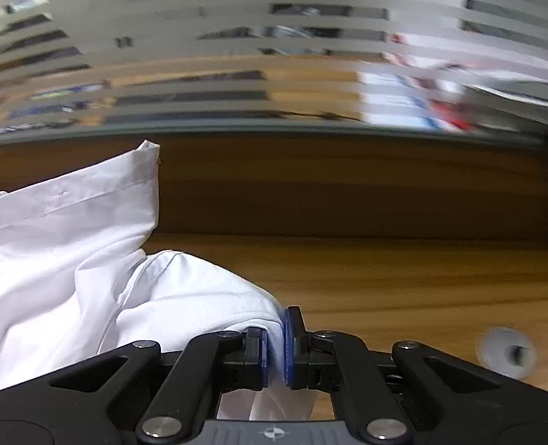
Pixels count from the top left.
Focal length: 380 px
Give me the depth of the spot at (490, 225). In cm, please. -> 39.4 cm
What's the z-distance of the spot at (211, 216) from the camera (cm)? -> 41.1 cm
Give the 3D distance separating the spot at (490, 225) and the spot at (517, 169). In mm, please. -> 78 mm
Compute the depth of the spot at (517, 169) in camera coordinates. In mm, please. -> 344 mm
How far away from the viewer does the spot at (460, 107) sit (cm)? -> 32.0 cm
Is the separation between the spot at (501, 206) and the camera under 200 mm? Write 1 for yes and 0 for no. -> 0
